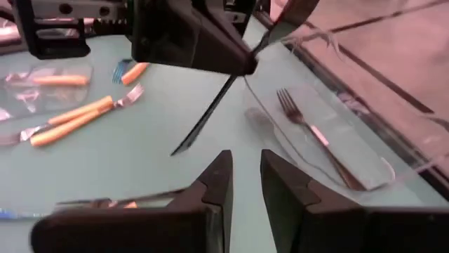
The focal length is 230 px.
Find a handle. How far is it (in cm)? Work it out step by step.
Location: (105, 102)
Edges: (48, 122), (112, 99)
Size in the image = sqrt((112 - 48)^2 + (122 - 99)^2) = 68 px
Physical size ≈ 11.7 cm
Depth = focal length * physical size / size in the image = 230 * 11.7 / 68 = 39.6 cm
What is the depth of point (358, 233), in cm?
4.1
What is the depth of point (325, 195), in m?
0.065
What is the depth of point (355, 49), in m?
1.999
